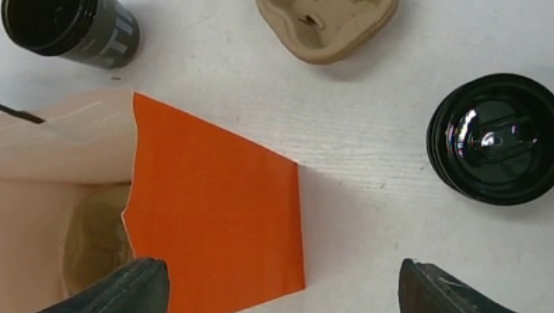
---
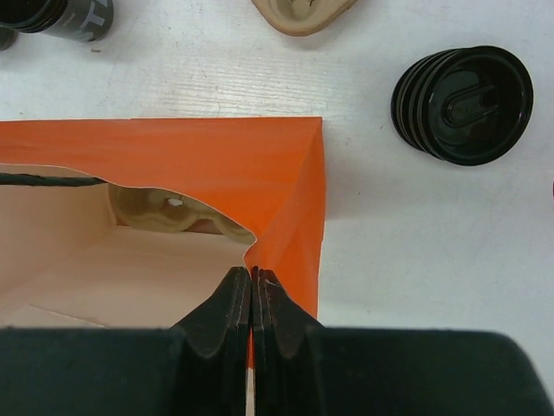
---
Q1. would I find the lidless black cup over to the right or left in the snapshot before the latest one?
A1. Left

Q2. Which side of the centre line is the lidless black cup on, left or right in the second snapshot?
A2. Left

